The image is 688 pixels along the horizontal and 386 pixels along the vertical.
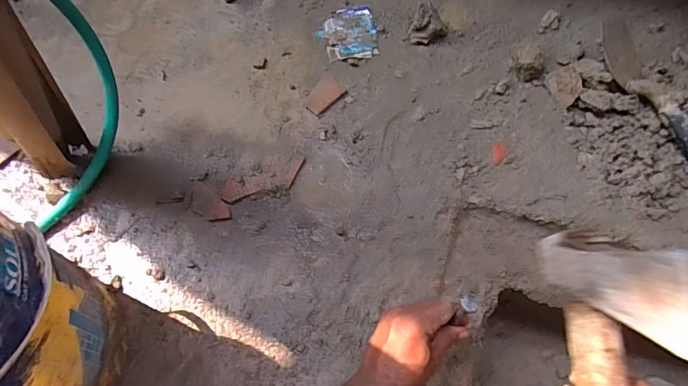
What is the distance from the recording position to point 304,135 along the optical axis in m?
0.703

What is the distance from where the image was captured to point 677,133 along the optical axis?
2.078ft

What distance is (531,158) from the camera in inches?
26.11

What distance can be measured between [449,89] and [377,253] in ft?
1.013

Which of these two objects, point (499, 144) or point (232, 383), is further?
point (499, 144)

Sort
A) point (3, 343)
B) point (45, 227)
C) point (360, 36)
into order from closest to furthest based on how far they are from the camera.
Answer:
1. point (3, 343)
2. point (45, 227)
3. point (360, 36)

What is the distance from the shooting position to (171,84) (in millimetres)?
763

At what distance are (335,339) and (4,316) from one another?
1.127ft

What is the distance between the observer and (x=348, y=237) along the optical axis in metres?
0.626

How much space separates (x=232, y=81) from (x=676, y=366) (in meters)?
0.882

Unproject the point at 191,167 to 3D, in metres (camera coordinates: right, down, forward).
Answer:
(-0.235, -0.039, 0.681)

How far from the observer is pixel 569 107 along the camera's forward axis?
693 mm

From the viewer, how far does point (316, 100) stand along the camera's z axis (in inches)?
28.82

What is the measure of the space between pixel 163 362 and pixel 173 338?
0.098ft

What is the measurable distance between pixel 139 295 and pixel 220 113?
311 millimetres

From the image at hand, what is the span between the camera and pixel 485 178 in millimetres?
654

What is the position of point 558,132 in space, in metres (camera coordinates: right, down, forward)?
(0.332, -0.094, 0.683)

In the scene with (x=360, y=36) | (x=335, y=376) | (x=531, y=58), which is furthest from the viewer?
(x=360, y=36)

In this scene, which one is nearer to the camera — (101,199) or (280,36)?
(101,199)

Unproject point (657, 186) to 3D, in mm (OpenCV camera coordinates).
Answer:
(436, -10, 613)

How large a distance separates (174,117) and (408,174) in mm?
394

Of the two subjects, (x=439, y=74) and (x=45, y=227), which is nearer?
(x=45, y=227)

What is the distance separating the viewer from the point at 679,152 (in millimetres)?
640
